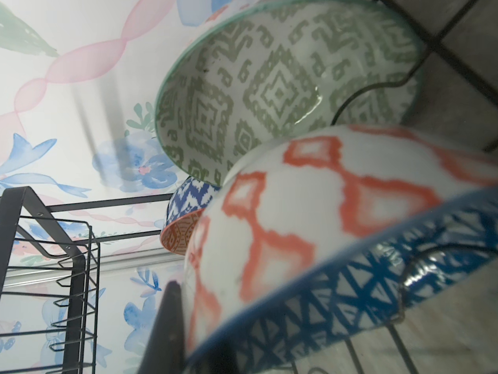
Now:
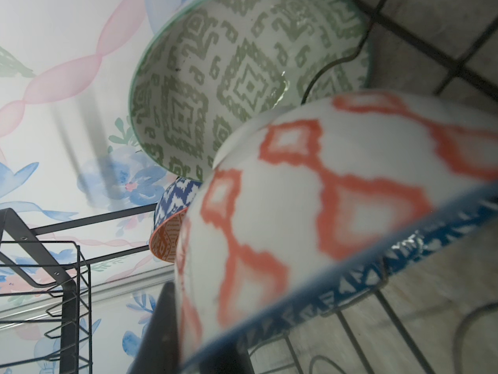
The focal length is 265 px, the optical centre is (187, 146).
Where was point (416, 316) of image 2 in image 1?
[426, 353]
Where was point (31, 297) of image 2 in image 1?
[42, 261]
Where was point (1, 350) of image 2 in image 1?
[12, 309]
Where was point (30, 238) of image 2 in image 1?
[45, 215]
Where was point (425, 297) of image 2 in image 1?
[440, 338]
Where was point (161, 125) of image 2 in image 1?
[184, 127]
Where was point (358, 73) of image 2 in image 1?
[402, 99]
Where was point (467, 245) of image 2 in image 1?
[497, 299]
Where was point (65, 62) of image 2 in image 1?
[90, 44]
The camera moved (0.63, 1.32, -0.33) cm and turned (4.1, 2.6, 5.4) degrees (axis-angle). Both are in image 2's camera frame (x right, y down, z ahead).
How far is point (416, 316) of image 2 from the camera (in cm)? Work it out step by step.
Same point in image 1: (426, 353)
Lens distortion: small, but non-square pixels can throw off triangulation
Depth: about 12.7 cm
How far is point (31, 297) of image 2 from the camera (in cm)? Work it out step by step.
Same point in image 1: (42, 261)
Lens distortion: small, but non-square pixels can throw off triangulation
Depth: about 63.1 cm
